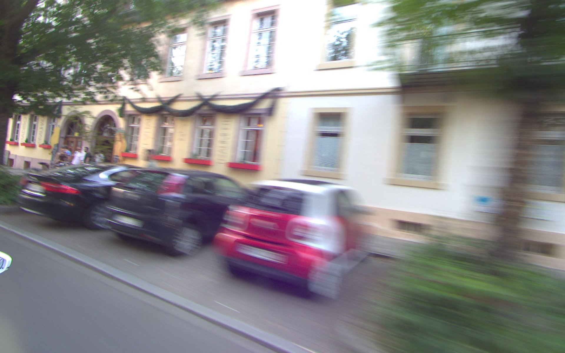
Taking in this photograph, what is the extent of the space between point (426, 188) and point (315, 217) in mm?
5705

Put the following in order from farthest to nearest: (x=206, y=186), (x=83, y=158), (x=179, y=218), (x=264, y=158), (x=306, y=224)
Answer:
(x=83, y=158), (x=264, y=158), (x=206, y=186), (x=179, y=218), (x=306, y=224)

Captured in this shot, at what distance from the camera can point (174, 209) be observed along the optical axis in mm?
4822

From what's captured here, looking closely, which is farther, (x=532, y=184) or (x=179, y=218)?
(x=179, y=218)

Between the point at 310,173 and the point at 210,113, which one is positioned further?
the point at 210,113

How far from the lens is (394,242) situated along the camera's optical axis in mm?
7953

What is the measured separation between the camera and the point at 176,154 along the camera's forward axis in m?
13.0

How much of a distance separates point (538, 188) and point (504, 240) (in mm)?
530

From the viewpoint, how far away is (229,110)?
11.4 meters

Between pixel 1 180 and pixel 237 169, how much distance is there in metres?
6.72

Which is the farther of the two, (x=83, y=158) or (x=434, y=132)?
(x=83, y=158)

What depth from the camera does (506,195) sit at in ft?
9.00

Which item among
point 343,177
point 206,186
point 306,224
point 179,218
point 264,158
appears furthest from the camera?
point 264,158

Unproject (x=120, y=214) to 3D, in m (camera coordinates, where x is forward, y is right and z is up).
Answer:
(5.03, -2.83, -0.51)

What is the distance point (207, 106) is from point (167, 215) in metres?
8.37

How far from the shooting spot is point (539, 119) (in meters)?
2.58

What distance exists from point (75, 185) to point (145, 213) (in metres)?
2.01

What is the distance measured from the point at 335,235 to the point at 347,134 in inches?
232

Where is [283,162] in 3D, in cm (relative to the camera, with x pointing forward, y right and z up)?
(1048, 0, 77)

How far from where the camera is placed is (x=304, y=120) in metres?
10.2

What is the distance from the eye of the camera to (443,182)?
26.6ft

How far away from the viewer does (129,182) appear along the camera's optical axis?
535 cm

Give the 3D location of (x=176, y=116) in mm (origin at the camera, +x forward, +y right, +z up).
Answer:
(12715, -4689, 2872)
